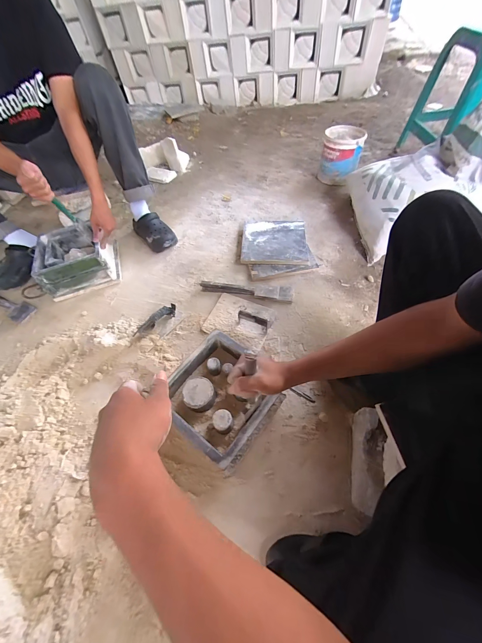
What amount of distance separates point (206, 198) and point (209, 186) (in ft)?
0.371

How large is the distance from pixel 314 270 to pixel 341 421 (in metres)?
0.530

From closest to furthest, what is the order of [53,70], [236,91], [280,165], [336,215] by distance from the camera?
[53,70] → [336,215] → [280,165] → [236,91]

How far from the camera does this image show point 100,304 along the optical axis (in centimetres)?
92.1

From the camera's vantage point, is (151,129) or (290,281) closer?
(290,281)

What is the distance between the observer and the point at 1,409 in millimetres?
700

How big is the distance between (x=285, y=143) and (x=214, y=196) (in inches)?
28.25

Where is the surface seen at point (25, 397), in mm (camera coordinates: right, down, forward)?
(-584, 206, 715)

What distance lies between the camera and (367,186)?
970 mm

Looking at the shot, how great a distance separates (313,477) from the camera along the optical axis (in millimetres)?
614

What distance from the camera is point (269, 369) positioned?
0.430 m

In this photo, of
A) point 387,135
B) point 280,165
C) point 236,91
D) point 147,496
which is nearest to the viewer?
point 147,496

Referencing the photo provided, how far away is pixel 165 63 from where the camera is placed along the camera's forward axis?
1682mm

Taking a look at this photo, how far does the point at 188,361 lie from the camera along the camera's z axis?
2.183ft

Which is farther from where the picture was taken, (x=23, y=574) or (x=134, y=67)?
(x=134, y=67)

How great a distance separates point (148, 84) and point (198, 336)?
1.981m

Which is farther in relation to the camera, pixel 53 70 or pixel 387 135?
pixel 387 135

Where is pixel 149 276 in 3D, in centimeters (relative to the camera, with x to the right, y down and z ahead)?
(-34.5, -16.9, 99.5)

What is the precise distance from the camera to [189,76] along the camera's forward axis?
5.746ft

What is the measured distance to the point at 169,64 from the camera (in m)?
1.692

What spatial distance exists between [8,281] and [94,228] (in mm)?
376

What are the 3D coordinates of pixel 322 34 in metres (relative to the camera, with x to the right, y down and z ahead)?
(0.570, -2.010, 1.847)

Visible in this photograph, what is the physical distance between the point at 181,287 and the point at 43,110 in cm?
66.2
